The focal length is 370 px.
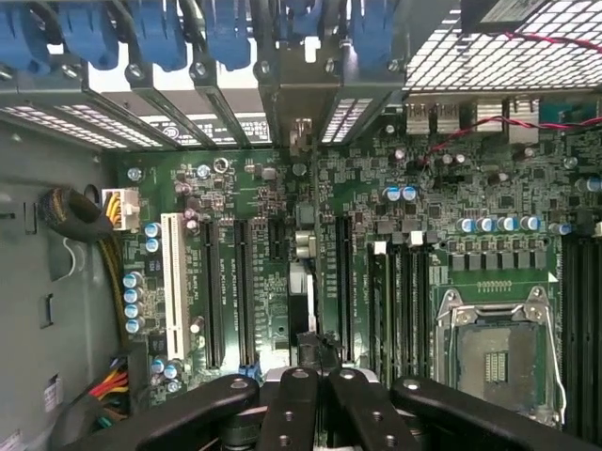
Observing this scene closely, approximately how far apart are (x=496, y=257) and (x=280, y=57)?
18.5cm

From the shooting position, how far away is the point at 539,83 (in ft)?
0.590

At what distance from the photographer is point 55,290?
17.4 centimetres

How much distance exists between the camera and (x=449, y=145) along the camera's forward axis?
0.740 feet

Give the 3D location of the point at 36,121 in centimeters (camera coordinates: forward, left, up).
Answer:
(14.7, 10.6, 4.3)

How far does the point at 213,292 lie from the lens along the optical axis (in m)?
0.227

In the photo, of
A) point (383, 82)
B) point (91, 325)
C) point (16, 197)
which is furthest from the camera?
point (91, 325)

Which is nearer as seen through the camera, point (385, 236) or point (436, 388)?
point (436, 388)

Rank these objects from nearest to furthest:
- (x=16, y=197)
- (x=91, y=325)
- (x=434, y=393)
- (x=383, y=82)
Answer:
(x=434, y=393) → (x=383, y=82) → (x=16, y=197) → (x=91, y=325)

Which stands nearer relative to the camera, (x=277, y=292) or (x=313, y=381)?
(x=313, y=381)

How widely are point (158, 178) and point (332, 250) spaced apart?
0.115 metres

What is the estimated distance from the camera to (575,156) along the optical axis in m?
0.232

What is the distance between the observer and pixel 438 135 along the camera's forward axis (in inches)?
8.79

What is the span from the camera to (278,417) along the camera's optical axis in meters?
0.084

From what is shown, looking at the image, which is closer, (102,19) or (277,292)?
(102,19)

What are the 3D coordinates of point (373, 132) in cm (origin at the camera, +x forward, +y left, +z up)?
(22.6, -4.5, 5.9)

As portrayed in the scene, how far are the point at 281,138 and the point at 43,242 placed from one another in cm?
12.7

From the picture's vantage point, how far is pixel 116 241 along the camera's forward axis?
0.221 m

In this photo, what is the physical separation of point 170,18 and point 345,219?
0.493 ft

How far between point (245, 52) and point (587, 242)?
23.9 centimetres

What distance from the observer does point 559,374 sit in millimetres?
234

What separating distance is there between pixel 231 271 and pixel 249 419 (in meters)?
0.139

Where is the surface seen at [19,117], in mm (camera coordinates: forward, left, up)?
(140, 107, 43)
